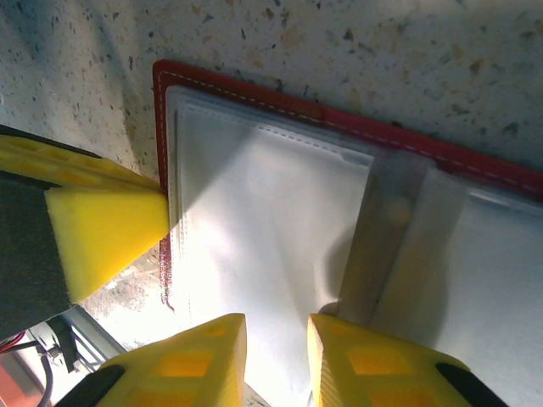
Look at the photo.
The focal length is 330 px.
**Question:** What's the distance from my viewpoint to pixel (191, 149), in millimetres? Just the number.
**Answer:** 97

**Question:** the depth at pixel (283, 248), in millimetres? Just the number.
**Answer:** 90

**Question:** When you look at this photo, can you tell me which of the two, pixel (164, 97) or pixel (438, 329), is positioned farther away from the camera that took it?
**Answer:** pixel (164, 97)

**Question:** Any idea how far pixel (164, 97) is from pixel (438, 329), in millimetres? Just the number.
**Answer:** 98

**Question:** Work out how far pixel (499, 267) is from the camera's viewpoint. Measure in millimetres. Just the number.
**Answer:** 62

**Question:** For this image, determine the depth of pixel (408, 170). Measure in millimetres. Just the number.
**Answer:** 65

